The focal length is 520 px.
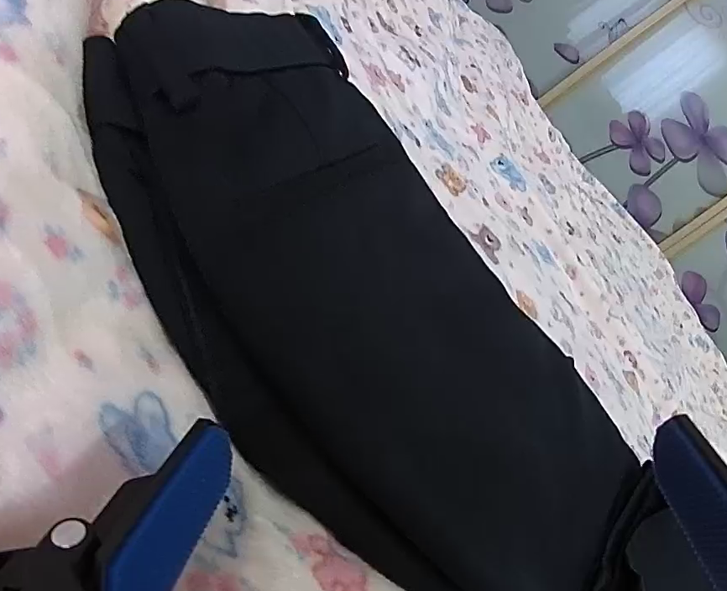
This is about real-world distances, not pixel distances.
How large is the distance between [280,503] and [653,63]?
230.6 centimetres

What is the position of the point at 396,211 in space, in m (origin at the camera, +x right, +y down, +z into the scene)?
(0.017, -0.044, 0.269)

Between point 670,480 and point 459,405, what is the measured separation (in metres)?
0.141

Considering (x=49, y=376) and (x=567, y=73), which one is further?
(x=567, y=73)

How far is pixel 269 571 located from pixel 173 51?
19.2 cm

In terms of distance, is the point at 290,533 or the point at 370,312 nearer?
the point at 290,533

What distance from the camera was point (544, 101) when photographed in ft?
6.728

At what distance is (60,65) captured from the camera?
0.145 metres

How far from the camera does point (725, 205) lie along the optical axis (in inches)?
72.06

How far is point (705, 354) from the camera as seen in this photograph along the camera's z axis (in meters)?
1.073

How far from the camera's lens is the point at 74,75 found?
16.0 cm

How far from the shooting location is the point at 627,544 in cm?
26.2

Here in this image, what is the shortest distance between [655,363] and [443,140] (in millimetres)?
471

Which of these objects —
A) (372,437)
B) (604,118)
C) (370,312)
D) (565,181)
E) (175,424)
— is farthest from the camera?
(604,118)

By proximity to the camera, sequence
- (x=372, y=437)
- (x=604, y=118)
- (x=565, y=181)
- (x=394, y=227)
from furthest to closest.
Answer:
(x=604, y=118)
(x=565, y=181)
(x=394, y=227)
(x=372, y=437)

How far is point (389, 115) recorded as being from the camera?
428 mm

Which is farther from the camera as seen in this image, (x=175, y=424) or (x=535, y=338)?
(x=535, y=338)

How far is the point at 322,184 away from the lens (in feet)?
0.767

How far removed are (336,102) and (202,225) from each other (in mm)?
133

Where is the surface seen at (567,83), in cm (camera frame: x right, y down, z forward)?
(86.3, -92.6, 197.7)

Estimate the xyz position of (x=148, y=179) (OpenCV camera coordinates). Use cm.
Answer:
(-8.1, -4.2, 17.6)

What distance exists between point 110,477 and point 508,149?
0.685 m

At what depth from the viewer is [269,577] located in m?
0.128
